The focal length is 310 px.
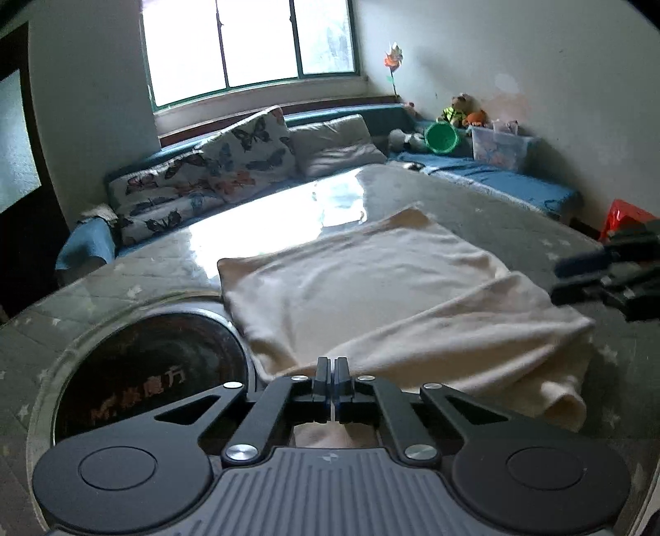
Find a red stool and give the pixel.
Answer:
[627, 216]

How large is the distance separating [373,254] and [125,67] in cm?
196.3

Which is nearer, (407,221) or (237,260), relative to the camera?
(237,260)

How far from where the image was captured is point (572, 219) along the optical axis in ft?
5.072

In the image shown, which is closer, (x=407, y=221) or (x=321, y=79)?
(x=407, y=221)

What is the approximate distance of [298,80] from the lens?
7.566ft

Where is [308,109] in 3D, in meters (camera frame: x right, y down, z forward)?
(-0.198, -1.412, 2.094)

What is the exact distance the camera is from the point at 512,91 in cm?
150.5

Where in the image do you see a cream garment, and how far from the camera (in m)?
(384,296), 0.289 m

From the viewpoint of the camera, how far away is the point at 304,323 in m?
0.270

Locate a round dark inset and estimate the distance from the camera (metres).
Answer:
[153, 371], 0.248 metres

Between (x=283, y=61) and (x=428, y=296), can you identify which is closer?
(x=428, y=296)

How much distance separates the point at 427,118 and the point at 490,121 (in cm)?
61.8

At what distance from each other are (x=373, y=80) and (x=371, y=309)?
3.084m

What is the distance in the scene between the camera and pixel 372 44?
2252 millimetres

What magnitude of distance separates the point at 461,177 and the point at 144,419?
5.794 ft

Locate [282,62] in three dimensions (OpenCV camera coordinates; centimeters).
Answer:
(-47.0, -209.3, 221.5)

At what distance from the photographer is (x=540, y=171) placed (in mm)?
1633

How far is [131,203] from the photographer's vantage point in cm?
134.9

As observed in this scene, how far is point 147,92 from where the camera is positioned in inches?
51.31
